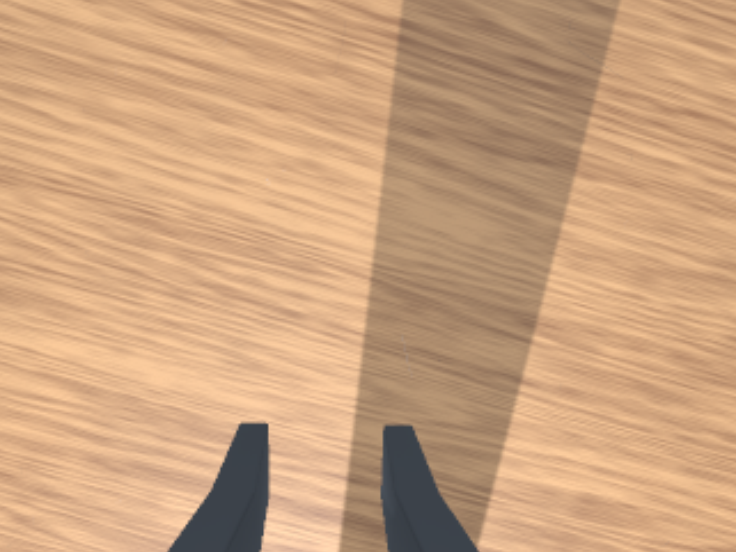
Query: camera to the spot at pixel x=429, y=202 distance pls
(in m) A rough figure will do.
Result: 0.26 m.
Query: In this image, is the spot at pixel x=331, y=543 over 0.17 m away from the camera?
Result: Yep.
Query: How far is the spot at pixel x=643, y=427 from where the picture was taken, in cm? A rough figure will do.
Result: 30 cm.
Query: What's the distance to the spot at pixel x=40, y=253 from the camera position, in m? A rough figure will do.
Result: 0.26 m.
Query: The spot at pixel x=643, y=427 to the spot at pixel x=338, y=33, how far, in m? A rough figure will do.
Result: 0.22 m.
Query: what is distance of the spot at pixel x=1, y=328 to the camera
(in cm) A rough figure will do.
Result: 27 cm.
